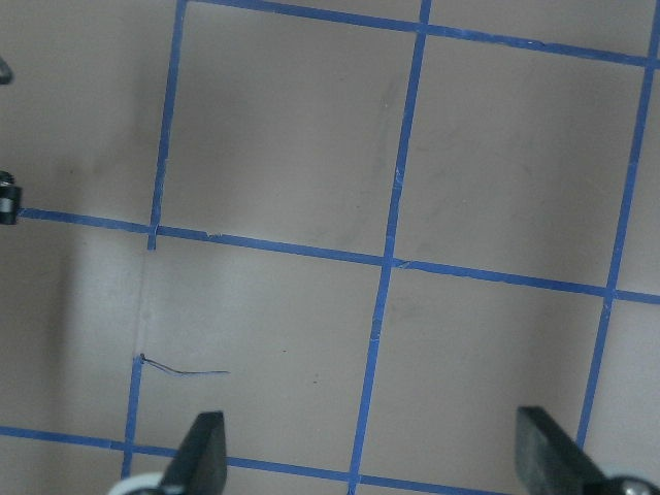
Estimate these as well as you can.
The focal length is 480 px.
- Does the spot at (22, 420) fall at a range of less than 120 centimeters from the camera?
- Yes
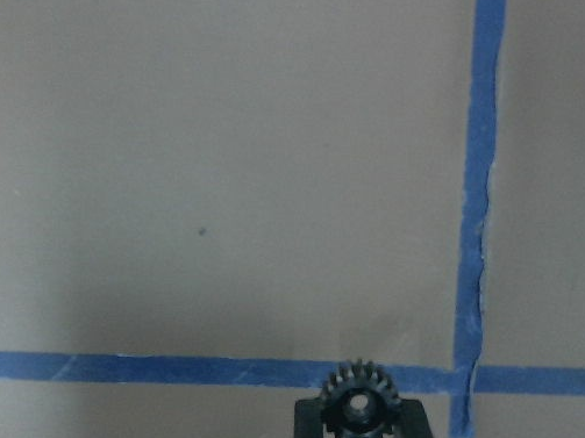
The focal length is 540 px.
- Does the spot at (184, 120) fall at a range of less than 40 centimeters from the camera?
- Yes
